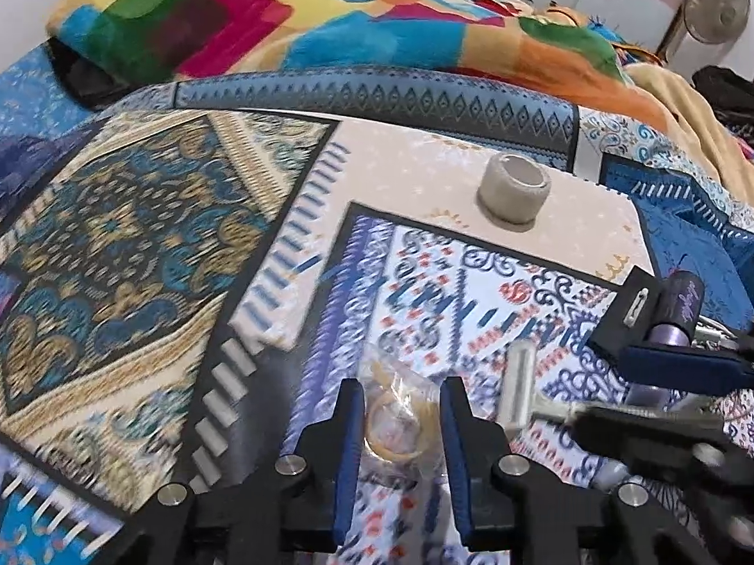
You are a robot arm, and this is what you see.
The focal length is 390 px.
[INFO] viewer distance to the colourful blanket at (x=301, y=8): 36.7 cm
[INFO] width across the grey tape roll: 3.6 cm
